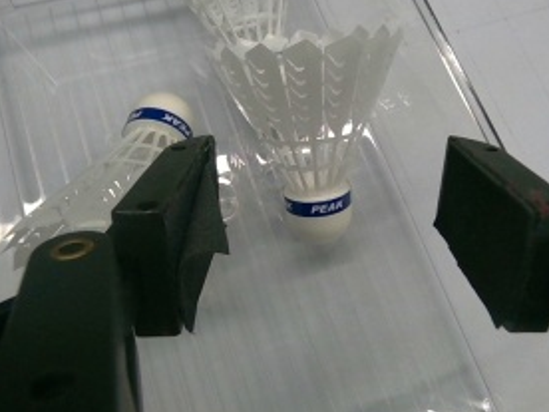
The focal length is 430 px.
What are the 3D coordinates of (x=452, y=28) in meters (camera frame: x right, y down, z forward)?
(0.094, -0.093, 0.218)

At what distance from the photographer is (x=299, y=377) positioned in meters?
0.170

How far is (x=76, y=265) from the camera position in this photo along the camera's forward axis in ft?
0.235

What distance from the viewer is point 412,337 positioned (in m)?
0.175

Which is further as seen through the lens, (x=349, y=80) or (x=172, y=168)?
(x=349, y=80)

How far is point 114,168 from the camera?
0.136 m

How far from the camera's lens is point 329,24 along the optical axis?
0.706 ft

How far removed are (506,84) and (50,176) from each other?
219 millimetres

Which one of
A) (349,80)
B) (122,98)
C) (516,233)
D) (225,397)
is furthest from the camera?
(122,98)

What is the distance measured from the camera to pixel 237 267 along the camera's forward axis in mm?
181

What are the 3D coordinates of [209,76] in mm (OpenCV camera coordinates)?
(-30, -61, 204)

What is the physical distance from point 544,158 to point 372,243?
98mm

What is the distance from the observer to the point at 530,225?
0.076 m

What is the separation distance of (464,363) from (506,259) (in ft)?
0.361

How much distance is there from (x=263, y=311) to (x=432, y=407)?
7.7 cm

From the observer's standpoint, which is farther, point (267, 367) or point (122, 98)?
point (122, 98)

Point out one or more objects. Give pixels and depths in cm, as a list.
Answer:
- fallen shuttlecock (110,172): 13.4 cm
- upright shuttlecock (313,128): 13.7 cm

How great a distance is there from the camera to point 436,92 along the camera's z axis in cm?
20.7
